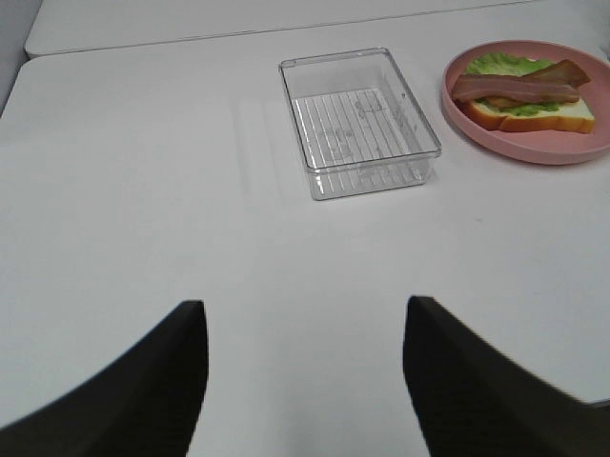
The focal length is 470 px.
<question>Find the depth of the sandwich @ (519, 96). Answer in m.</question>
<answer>about 0.529 m</answer>
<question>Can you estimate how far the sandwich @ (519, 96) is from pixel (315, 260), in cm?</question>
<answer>about 30.5 cm</answer>
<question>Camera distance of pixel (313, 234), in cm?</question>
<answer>about 44.8 cm</answer>
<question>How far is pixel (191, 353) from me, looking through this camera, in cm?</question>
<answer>about 10.4 cm</answer>
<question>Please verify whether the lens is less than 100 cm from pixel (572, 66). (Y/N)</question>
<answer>Y</answer>
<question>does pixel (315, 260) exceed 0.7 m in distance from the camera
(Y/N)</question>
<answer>N</answer>
